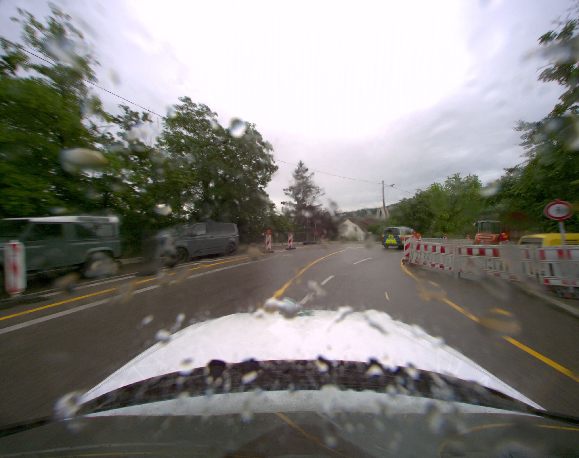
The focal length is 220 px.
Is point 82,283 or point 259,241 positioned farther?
point 259,241

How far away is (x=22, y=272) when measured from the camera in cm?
554

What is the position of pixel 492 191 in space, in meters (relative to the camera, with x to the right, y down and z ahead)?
(10.95, -1.96, 11.92)

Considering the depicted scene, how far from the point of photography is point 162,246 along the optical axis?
30.5 ft

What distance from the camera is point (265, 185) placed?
21829mm

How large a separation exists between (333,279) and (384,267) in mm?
3395

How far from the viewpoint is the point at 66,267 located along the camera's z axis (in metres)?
6.57

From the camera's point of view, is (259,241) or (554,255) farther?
(259,241)

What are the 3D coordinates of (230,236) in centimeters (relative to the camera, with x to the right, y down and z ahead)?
(-360, 52, 1238)

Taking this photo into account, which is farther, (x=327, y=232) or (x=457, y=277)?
(x=327, y=232)

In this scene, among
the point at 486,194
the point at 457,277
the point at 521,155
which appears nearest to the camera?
the point at 457,277

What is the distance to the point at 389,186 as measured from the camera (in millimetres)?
32060

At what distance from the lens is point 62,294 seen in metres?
5.33

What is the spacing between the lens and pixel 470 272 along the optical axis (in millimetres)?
7371

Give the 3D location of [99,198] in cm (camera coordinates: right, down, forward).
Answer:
(-970, -146, 1083)

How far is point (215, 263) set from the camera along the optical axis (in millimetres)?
9704

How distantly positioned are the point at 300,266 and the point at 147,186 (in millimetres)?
11051

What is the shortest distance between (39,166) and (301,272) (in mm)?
11777

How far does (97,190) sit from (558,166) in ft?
57.3

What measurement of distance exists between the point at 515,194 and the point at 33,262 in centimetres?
1711

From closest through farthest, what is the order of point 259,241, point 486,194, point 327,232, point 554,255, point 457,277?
point 554,255 < point 457,277 < point 486,194 < point 259,241 < point 327,232

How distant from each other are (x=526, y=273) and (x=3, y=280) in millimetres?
14537

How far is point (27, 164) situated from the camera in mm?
8675
